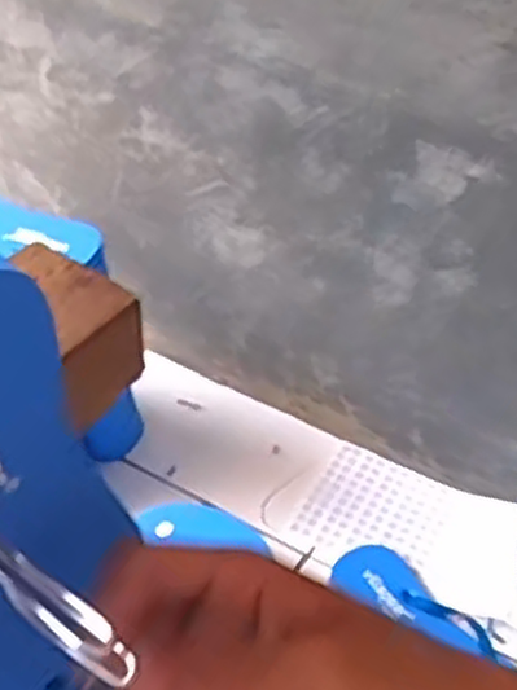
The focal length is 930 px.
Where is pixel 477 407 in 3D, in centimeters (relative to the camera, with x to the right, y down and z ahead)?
(19.3, 5.5, 81.3)

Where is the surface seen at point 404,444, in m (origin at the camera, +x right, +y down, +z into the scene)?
(0.146, 0.099, 0.927)

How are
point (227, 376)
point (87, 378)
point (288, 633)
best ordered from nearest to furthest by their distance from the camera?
point (288, 633) < point (87, 378) < point (227, 376)

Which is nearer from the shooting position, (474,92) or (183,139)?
(474,92)

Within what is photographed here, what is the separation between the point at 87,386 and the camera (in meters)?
0.315

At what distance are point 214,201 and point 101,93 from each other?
147mm

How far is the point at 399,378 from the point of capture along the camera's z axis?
84.6cm

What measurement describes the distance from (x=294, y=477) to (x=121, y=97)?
0.408 meters

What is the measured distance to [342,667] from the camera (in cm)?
27.3

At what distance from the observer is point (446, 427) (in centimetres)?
86.6

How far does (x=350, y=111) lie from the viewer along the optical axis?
0.712 meters

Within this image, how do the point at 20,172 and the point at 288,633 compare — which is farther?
the point at 20,172

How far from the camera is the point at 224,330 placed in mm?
981

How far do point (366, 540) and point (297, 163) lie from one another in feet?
1.230

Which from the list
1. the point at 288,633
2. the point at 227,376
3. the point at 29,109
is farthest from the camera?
the point at 227,376

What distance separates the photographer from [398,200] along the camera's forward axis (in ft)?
2.425

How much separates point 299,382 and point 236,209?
8.37 inches

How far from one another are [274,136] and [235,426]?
0.355 m

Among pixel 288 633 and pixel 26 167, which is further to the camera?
pixel 26 167

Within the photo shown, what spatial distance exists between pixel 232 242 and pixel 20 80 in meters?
0.270

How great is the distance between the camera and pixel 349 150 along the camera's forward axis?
737mm

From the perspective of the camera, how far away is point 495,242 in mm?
703

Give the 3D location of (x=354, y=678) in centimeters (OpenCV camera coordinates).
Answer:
(2.8, 9.6, 27.2)
